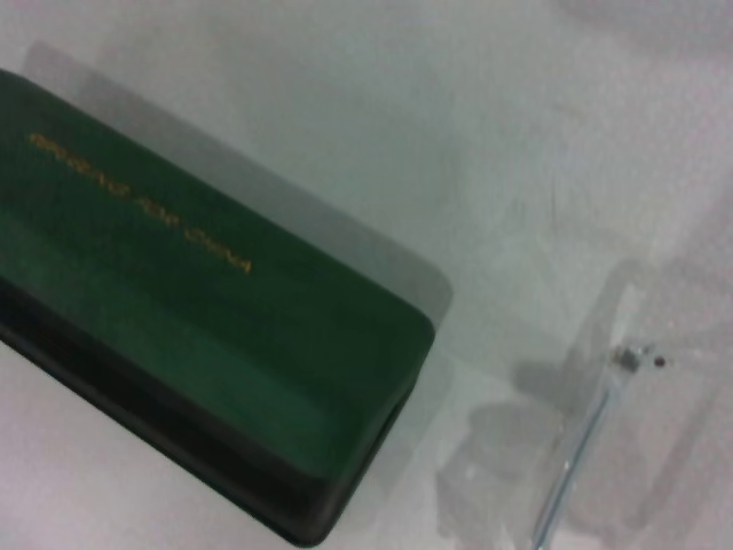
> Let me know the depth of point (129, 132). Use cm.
24.2 cm
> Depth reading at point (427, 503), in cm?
22.3 cm
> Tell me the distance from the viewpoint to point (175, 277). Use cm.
16.4 cm
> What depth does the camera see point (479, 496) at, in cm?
21.9 cm
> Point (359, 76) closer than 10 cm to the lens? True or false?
false
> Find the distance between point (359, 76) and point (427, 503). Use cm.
13.9 cm
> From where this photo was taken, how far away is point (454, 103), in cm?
21.7 cm
